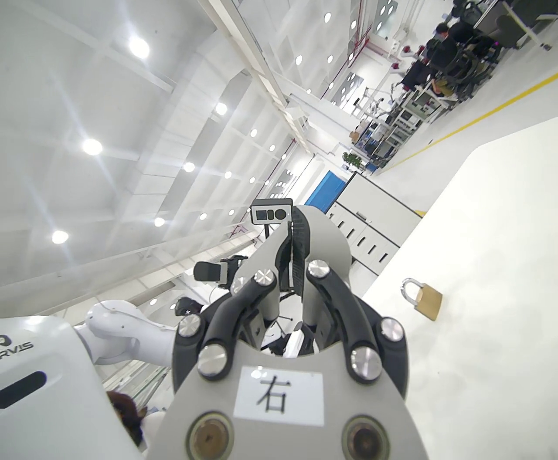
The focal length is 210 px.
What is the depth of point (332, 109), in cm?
581.2
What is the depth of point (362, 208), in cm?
237.8
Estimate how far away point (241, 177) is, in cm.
651.8
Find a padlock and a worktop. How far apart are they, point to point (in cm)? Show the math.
Padlock: pixel (422, 295), depth ≈ 30.6 cm
Worktop: pixel (488, 278), depth ≈ 25.5 cm
Difference across the image ≈ 6.7 cm
Depth difference = 30.6 - 25.5 = 5.1 cm
Straight-line distance = √(difference across the image² + depth difference²) = √(6.7² + 5.1²) = 8.4 cm
